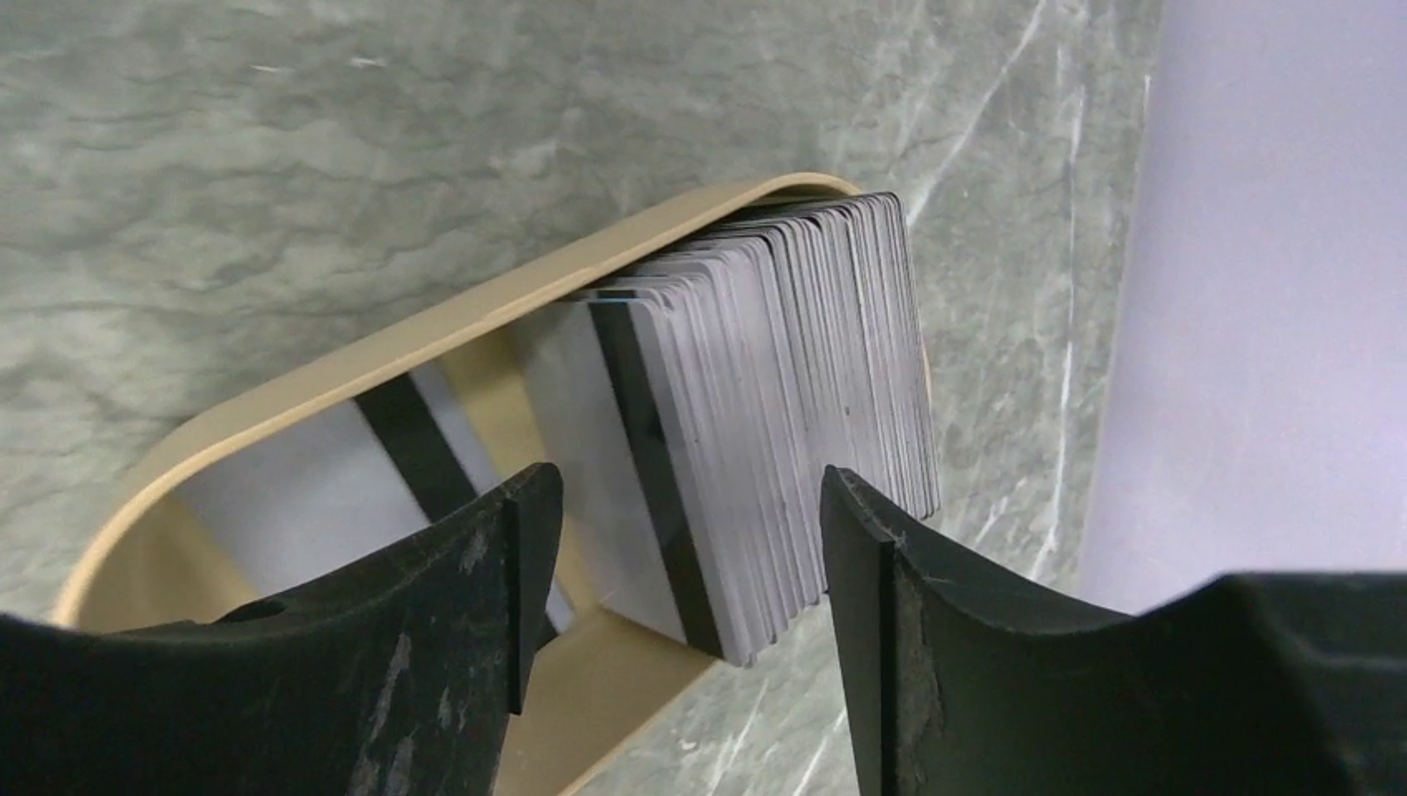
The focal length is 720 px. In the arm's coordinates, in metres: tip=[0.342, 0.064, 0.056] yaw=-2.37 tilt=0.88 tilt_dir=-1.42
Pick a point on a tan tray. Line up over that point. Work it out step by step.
Tan tray: pixel (153, 576)
Spot straight below the gripper: (688, 484)
Offset right in the image ~ -0.092 m
Offset up in the image ~ -0.015 m
Image right, in the arm's axes = (cos(yaw), sin(yaw)) = (cos(-2.37), sin(-2.37)) = (-0.717, -0.697)
Image up, in the arm's axes = (-sin(yaw), cos(yaw)) = (0.697, -0.717)
Move = offset right * image right + offset up * image up = -0.092 * (-0.717, -0.697) + (-0.015) * (0.697, -0.717) = (0.056, 0.075) m
New position = tip + move = (0.342, 0.064) + (0.056, 0.075) = (0.398, 0.139) m
Length of the move = sqrt(0.056**2 + 0.075**2) = 0.094 m
Lined up to begin with (within 0.02 m)? 0.094 >= 0.02, so no
